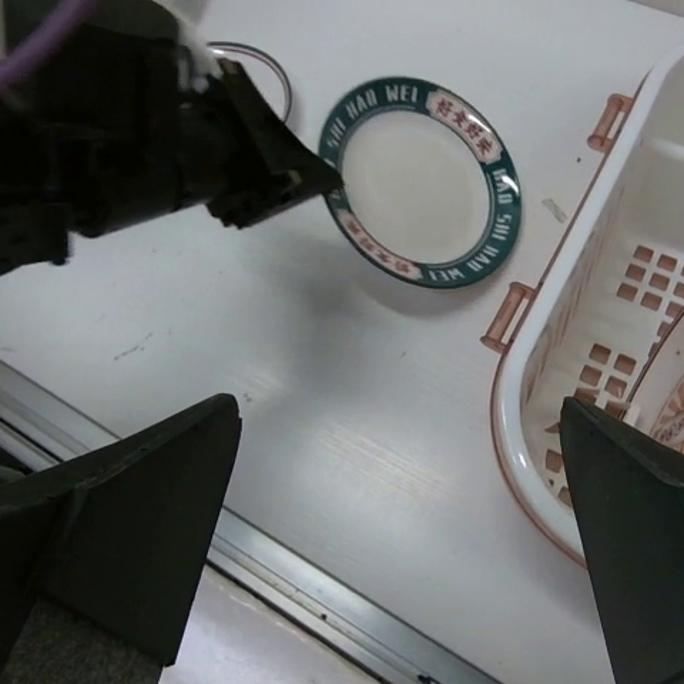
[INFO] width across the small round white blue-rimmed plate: 19.7 cm
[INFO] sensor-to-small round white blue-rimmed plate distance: 51.4 cm
